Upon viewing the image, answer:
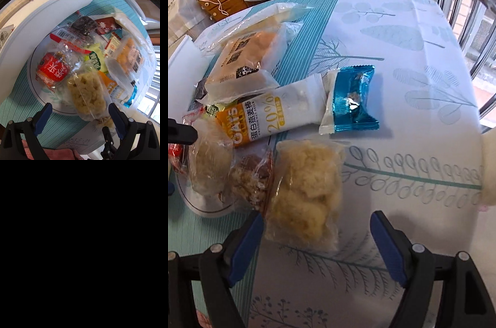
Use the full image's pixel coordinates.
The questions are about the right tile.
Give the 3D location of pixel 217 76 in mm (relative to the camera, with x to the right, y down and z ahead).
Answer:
(-119, -95, 137)

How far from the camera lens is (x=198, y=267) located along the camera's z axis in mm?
55

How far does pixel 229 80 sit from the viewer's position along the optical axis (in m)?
0.134

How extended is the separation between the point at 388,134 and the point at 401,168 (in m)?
0.033

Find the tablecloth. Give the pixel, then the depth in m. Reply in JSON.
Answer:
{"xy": [416, 56], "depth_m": 0.164}

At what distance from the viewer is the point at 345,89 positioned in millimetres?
143

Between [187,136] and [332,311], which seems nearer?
[187,136]

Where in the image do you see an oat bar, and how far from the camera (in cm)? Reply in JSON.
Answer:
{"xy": [271, 116], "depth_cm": 15.2}

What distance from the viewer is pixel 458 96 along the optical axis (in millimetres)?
146

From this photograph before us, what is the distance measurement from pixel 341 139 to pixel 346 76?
0.196 ft

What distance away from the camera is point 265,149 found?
168 millimetres

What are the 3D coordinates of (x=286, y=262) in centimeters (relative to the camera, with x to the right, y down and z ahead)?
(-4.2, 9.4, 14.3)

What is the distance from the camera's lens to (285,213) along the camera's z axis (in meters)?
0.120

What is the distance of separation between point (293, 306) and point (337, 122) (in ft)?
0.613

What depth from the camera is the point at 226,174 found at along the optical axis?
0.435 feet

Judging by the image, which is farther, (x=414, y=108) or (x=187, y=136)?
(x=414, y=108)

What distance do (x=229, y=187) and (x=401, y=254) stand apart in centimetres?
14.4

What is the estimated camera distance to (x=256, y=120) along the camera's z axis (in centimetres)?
15.3

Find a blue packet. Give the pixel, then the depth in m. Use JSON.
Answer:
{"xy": [350, 99], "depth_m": 0.140}
